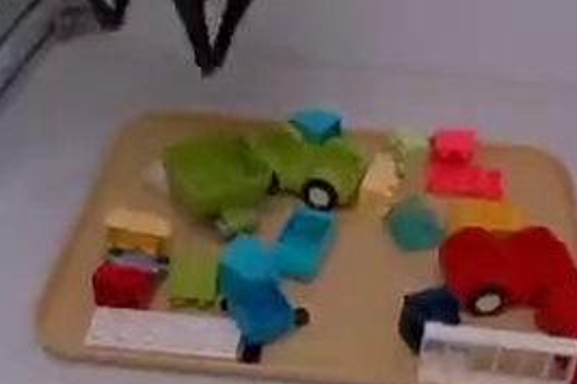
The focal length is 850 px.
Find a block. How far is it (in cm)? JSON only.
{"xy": [413, 223], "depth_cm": 64.0}
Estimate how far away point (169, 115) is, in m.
0.742
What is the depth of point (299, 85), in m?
0.812
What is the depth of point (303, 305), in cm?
57.9
